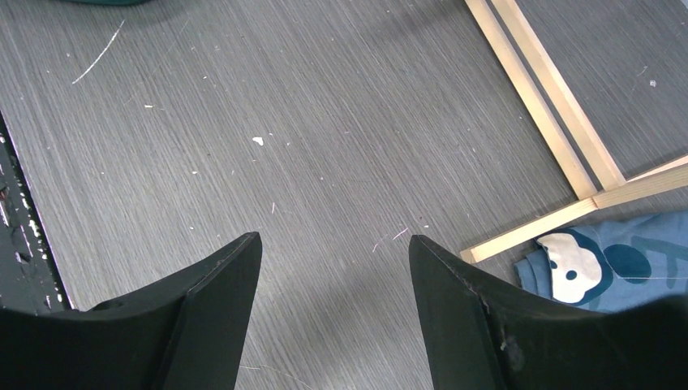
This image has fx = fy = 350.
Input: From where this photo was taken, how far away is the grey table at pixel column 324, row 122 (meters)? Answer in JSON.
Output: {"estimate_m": 0.333}
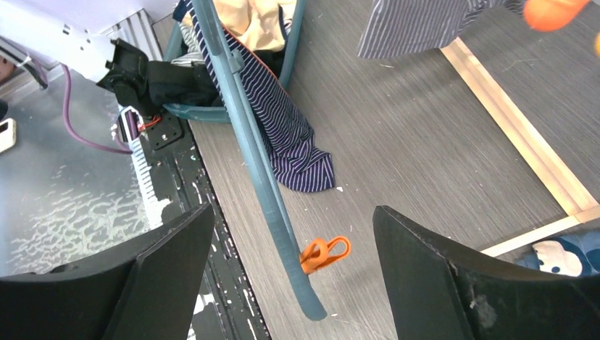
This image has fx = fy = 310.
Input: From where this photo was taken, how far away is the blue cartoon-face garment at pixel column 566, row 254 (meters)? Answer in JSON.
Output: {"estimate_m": 0.374}
